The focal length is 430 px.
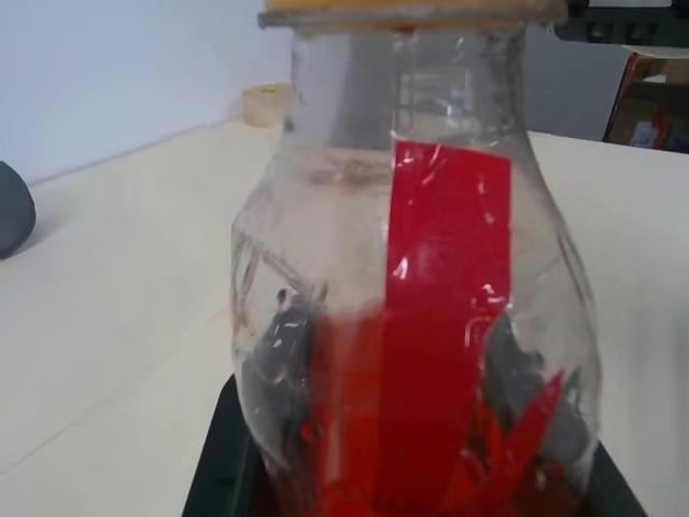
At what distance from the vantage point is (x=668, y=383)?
243 millimetres

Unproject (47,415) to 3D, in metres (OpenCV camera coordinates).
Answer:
(-0.176, 0.092, 0.248)

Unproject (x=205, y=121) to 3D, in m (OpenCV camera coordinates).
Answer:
(-0.253, -0.254, 0.767)

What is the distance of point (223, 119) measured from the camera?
789 mm

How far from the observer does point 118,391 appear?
26.0cm

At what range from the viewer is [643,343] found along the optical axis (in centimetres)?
26.8

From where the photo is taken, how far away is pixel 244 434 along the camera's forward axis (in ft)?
0.21

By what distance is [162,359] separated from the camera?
0.921 ft

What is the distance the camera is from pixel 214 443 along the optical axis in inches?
2.52

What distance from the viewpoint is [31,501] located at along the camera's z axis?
0.21 m

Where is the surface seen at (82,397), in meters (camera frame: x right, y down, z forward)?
(-0.161, 0.084, 0.257)

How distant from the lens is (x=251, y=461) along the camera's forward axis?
61 mm
